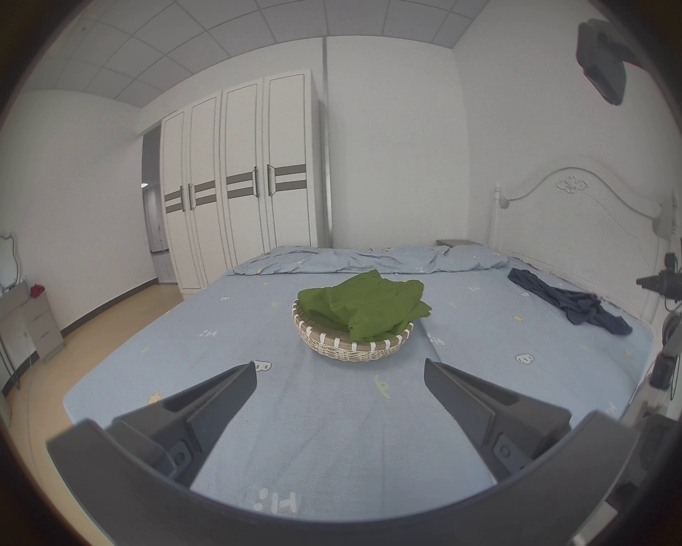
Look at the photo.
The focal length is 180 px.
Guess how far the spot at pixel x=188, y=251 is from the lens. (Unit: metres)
around 1.503 m
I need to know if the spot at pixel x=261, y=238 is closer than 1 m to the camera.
no
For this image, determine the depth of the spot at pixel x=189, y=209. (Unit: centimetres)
around 136.7 cm
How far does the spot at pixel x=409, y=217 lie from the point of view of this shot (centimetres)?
around 181.8 cm
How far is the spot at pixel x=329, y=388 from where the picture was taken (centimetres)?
around 29.5 cm
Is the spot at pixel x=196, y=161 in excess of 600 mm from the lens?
yes
